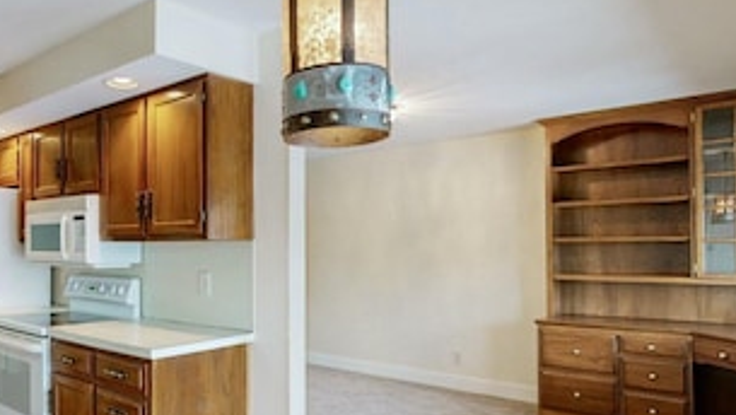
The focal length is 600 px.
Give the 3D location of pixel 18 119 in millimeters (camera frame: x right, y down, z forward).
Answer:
(-2246, -583, 3491)

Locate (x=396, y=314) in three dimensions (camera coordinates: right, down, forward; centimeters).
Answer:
(22, 107, 613)

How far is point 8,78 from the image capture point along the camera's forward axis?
3.30m

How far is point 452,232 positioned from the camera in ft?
19.4

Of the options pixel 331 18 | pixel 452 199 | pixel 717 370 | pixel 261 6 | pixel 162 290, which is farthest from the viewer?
pixel 452 199

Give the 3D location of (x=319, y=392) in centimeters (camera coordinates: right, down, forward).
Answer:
(-47, 169, 542)

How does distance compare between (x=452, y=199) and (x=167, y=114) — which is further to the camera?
(x=452, y=199)

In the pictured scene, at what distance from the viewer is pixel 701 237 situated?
474 cm

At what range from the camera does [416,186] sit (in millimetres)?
6121

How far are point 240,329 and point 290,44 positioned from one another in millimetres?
2104

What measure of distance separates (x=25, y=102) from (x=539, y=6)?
2692 mm

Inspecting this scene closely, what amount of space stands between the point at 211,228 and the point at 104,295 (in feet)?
3.95

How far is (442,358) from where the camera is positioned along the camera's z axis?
19.3ft

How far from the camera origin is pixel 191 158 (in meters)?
2.87

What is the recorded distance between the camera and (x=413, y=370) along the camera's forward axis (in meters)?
6.01

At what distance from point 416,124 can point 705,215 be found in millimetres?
2046

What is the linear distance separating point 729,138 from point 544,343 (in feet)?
5.91

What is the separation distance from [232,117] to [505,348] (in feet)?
11.9

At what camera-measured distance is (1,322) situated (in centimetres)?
308

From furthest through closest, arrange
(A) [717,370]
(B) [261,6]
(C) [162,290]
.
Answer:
(A) [717,370] → (C) [162,290] → (B) [261,6]

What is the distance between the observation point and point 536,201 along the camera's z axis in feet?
18.1

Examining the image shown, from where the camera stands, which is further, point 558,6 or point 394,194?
point 394,194

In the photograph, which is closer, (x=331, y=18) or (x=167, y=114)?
(x=331, y=18)
